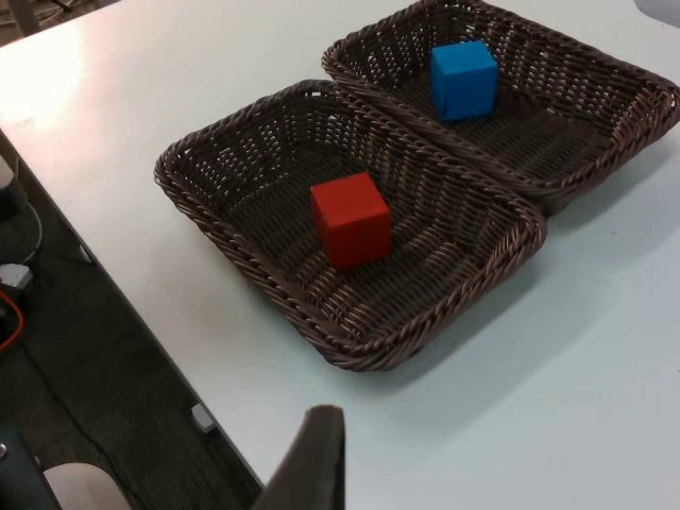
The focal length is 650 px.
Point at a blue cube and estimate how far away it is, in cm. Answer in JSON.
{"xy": [463, 79], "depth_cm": 58.9}
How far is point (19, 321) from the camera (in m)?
1.465
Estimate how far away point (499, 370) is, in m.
0.450
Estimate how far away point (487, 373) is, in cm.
44.9
